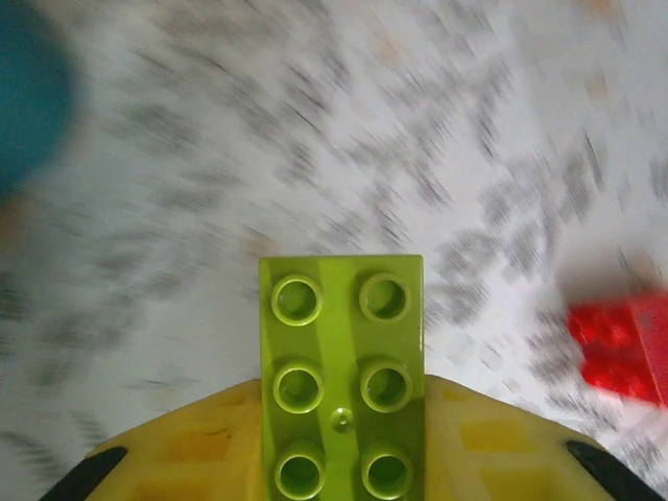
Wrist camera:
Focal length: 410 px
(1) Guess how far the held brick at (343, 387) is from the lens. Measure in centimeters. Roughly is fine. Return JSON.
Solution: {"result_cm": 8}
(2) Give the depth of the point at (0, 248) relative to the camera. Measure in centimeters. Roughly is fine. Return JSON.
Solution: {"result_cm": 15}
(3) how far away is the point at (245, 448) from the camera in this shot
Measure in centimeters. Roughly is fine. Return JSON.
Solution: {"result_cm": 6}
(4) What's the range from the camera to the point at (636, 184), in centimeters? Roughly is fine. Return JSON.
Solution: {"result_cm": 16}
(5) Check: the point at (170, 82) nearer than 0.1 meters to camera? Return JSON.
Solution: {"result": false}
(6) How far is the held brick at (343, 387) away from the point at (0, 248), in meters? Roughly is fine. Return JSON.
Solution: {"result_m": 0.15}
